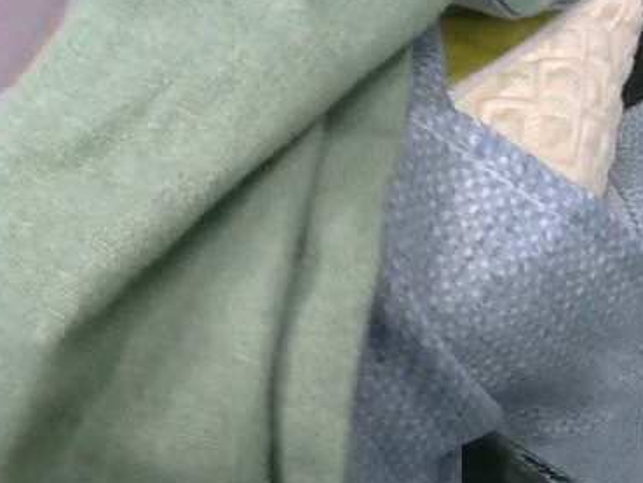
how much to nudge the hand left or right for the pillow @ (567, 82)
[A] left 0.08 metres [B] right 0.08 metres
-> [B] right 0.08 metres
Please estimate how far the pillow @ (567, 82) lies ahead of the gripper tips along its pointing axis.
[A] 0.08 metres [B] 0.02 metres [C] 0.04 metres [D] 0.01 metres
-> [A] 0.08 metres
